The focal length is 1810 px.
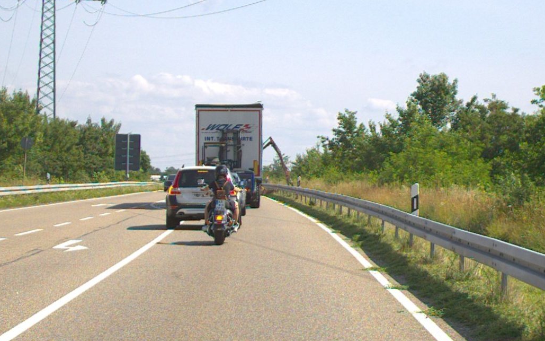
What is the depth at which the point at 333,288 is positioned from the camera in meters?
21.8

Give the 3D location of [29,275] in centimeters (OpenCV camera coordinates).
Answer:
(-320, 137, 2391)

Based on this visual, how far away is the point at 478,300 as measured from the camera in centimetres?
1832

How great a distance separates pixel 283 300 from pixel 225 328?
10.2 feet

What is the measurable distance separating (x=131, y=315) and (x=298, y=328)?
2.06m

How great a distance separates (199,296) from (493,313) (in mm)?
4173

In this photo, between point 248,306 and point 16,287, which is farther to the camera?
point 16,287

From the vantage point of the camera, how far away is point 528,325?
15.6 meters

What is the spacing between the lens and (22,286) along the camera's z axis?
2173 centimetres

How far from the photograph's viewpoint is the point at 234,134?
69669mm

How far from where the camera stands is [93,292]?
20918 millimetres

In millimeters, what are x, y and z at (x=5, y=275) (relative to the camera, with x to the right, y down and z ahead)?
(-3507, 1367, 23831)

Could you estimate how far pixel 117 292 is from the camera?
68.7ft

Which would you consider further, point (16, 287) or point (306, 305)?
point (16, 287)

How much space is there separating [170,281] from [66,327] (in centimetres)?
649

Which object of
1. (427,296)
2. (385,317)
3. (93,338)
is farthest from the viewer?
(427,296)

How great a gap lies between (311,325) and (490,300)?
232 cm

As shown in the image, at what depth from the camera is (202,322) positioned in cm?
1713

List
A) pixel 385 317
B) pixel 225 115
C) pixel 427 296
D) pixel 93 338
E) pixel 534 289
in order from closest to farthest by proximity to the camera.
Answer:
1. pixel 93 338
2. pixel 385 317
3. pixel 534 289
4. pixel 427 296
5. pixel 225 115

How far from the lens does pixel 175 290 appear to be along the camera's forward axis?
69.2 ft

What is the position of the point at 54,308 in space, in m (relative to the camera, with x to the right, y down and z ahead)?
(-2.19, 1.38, 18.25)

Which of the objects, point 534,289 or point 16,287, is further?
point 16,287

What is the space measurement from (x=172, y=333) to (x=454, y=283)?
6.02m
